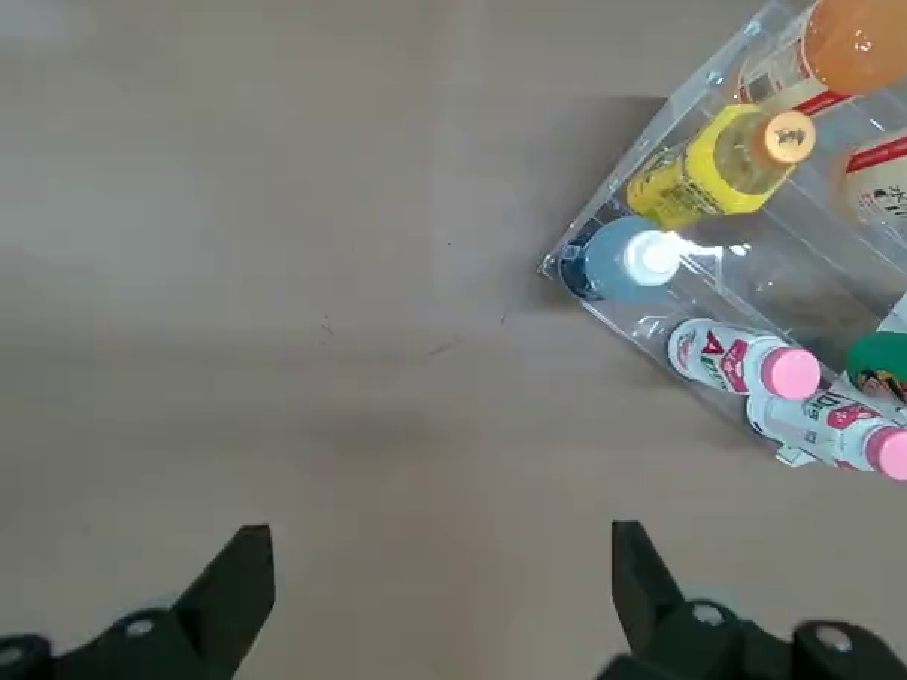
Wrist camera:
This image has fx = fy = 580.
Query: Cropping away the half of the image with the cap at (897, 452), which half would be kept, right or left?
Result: left
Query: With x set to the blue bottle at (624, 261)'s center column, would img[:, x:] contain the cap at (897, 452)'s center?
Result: yes
